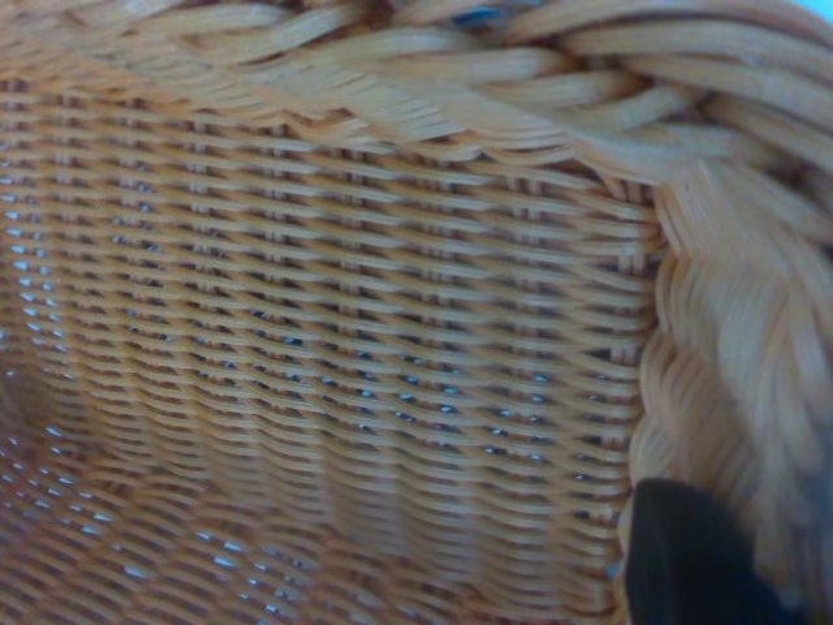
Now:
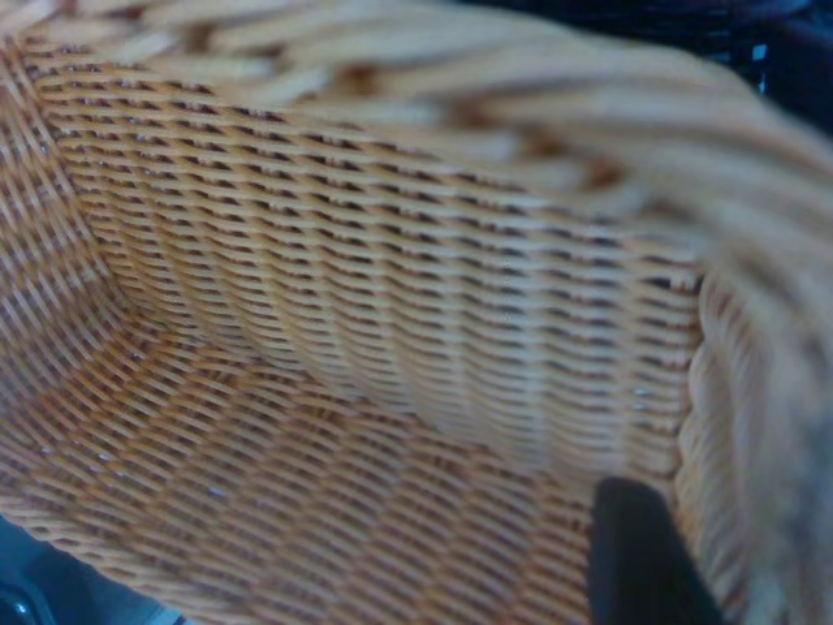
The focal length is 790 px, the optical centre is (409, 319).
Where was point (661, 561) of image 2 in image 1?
on the gripper
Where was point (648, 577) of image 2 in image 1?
on the gripper
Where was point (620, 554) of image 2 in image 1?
on the gripper
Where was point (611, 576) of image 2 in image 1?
on the gripper
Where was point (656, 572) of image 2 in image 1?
on the gripper
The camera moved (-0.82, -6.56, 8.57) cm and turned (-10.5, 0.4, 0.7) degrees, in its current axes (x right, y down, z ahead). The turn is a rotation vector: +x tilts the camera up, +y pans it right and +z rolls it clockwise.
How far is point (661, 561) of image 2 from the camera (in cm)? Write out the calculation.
In image 1: it moves with the camera, so can't triangulate
Depth ≈ 9.7 cm
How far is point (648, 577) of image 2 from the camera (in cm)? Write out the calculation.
In image 1: it moves with the camera, so can't triangulate
Depth ≈ 9.3 cm
